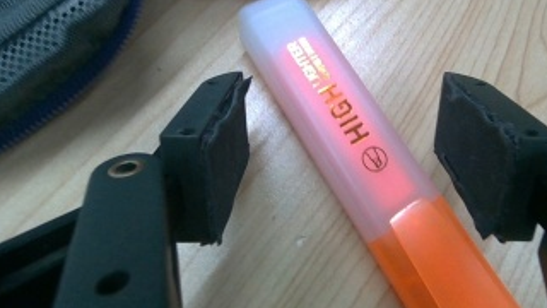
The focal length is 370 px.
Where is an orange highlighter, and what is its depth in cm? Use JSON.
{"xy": [359, 175], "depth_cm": 9.9}
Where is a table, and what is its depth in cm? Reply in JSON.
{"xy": [522, 29], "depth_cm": 13.9}
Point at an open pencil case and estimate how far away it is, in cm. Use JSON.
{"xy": [35, 11], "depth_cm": 9.8}
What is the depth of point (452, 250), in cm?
8.5
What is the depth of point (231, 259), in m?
0.10
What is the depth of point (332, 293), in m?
0.10
